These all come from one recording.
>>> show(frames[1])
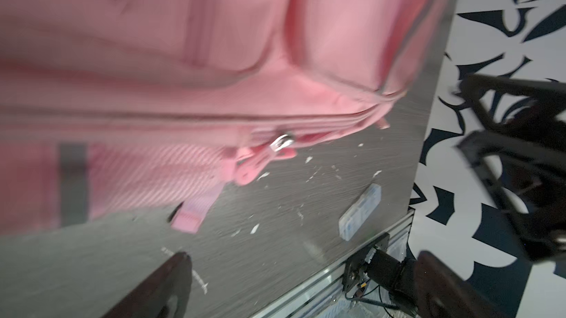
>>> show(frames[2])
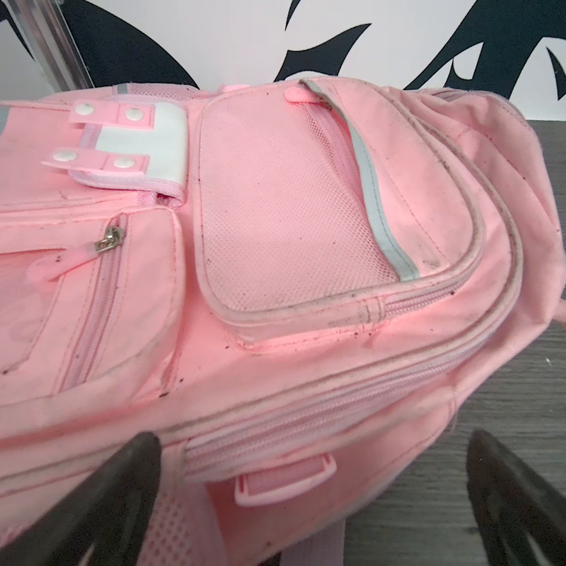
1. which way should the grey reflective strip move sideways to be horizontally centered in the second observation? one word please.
left
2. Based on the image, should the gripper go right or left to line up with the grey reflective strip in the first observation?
left
